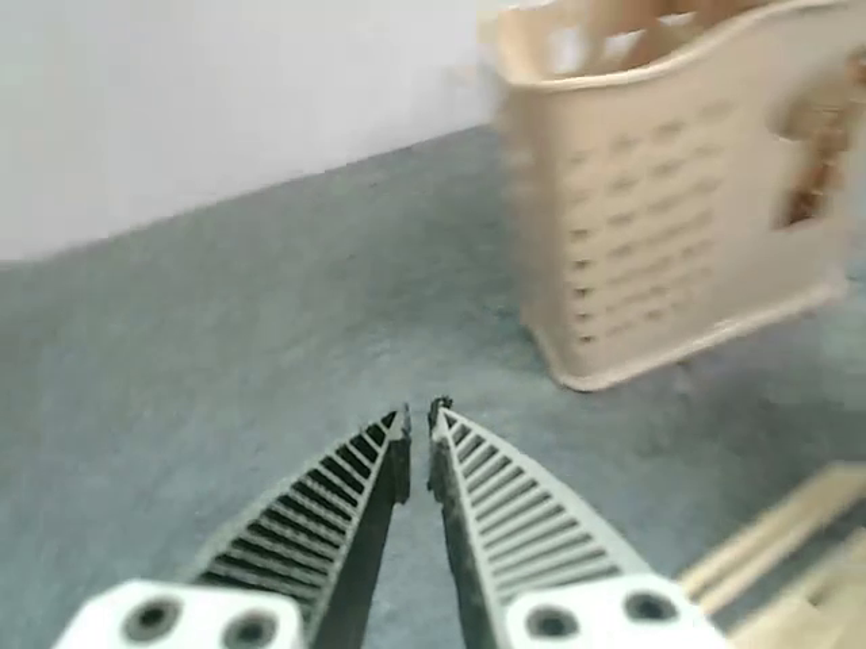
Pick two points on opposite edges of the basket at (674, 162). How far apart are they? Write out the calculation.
Real size ≈ 13.3 cm
Edge pixels: (510, 195), (847, 195)
Size in pixels = 847 − 510 = 337 px
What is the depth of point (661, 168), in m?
0.207
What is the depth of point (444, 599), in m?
0.247
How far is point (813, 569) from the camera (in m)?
0.218
